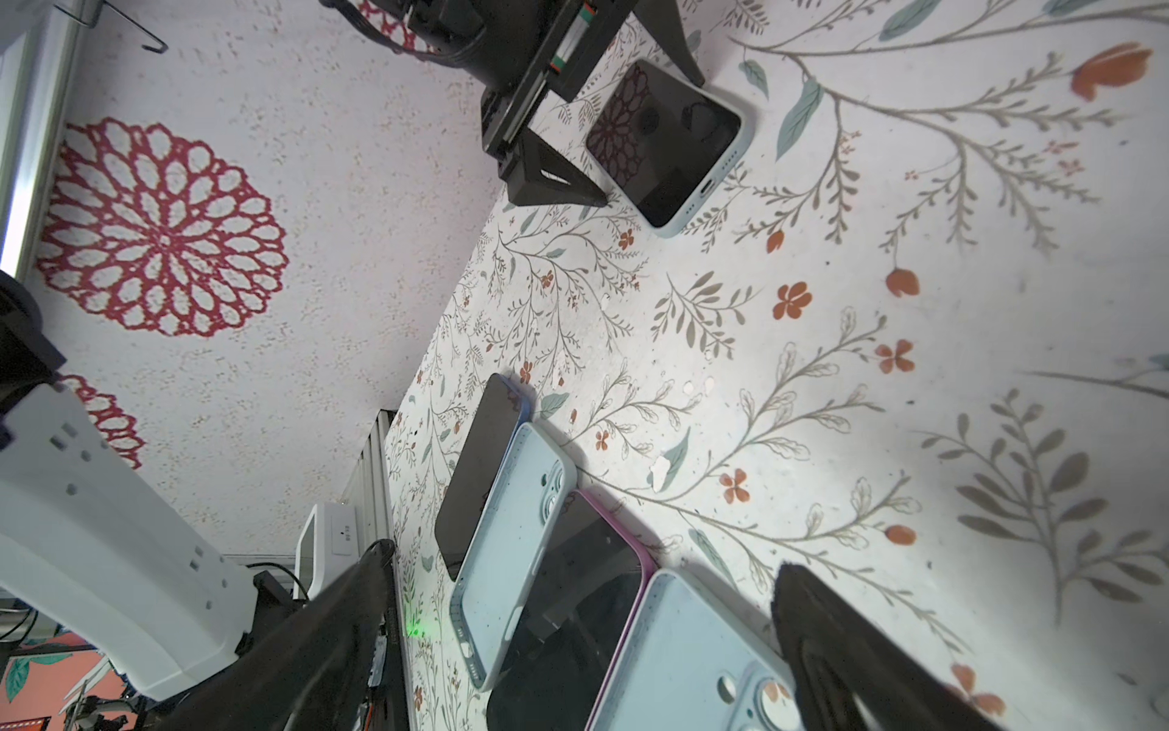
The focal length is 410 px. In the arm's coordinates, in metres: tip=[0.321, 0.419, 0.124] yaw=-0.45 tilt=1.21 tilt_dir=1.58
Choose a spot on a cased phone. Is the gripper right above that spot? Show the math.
Cased phone: at (664, 142)
Spot straight below the gripper: (779, 595)
Gap right in the picture: about -0.004 m
Gap up in the picture: about 0.241 m
Picture right, in the arm's axes = (cos(yaw), sin(yaw)) = (cos(-0.45), sin(-0.45)) = (0.900, -0.435)
Picture up, in the arm's axes = (-sin(yaw), cos(yaw)) = (0.435, 0.900)
Move = gap right * picture right + gap up * picture up = -0.004 * (0.900, -0.435) + 0.241 * (0.435, 0.900) = (0.101, 0.219) m
New position = tip + move = (0.321, 0.419) + (0.101, 0.219) = (0.422, 0.638) m
Distance to move = sqrt(0.101^2 + 0.219^2) = 0.241 m
Lined up (within 0.02 m)? 0.241 >= 0.02, so no
